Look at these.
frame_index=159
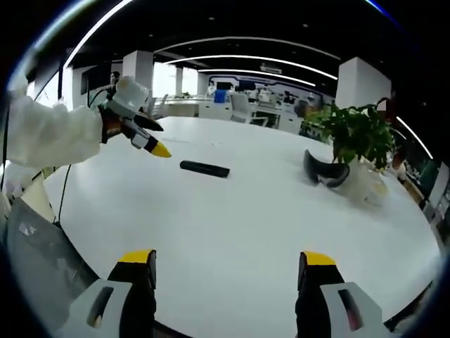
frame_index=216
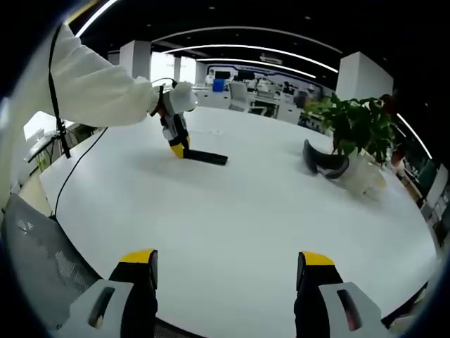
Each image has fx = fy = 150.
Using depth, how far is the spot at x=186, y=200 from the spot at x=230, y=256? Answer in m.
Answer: 0.139 metres.
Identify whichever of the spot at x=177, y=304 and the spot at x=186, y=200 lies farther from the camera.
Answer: The spot at x=186, y=200.
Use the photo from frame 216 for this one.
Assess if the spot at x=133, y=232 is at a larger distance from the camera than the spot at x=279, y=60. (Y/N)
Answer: N.
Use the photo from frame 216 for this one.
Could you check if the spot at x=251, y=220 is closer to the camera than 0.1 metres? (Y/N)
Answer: N.
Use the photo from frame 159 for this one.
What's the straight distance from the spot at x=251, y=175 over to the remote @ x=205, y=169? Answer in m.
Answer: 0.135 metres.
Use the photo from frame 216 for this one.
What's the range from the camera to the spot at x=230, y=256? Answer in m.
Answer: 0.202 metres.
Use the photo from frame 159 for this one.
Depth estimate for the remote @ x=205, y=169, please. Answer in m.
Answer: 0.418 metres.
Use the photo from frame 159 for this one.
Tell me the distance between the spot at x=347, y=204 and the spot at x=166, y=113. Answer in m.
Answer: 2.942 metres.
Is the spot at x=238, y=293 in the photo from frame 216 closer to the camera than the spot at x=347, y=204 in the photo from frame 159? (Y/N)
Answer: Y.
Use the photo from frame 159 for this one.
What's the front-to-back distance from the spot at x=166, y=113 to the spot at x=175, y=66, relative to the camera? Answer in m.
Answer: 1.443 metres.
